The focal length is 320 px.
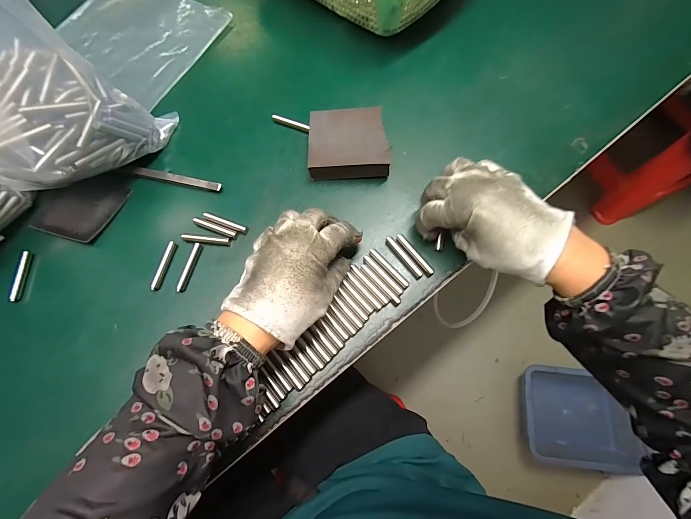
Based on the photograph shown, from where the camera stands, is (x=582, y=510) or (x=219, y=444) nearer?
(x=219, y=444)

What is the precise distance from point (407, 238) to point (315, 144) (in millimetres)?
133

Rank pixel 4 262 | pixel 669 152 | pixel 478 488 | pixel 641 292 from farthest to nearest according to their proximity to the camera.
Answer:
pixel 669 152 > pixel 478 488 > pixel 4 262 > pixel 641 292

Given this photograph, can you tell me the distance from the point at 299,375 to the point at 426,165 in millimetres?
244

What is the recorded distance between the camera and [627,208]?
1118 mm

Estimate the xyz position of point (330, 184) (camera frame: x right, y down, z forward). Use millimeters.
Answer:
(-16, -79, 339)

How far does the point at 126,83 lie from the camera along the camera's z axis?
0.38 meters

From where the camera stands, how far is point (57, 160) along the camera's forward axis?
269 mm

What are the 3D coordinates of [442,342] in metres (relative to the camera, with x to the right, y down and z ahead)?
(0.304, 0.257, 1.026)

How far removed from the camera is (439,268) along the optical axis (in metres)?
0.31

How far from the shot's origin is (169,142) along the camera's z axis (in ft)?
1.19

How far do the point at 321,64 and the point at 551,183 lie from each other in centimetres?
29.9

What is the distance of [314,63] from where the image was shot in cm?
39.5

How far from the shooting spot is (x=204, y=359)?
0.649 feet

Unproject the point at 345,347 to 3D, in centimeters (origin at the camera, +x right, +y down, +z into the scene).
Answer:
(0.0, 7.7, 28.9)

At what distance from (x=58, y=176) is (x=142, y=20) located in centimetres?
28.5

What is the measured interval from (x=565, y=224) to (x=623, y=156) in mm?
1103

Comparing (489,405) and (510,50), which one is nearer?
(510,50)

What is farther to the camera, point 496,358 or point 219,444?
point 496,358

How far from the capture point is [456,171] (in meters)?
0.28

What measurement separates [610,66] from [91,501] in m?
0.61

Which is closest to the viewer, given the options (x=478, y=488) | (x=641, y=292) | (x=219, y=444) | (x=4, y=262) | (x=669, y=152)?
(x=641, y=292)

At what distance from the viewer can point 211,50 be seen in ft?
1.31
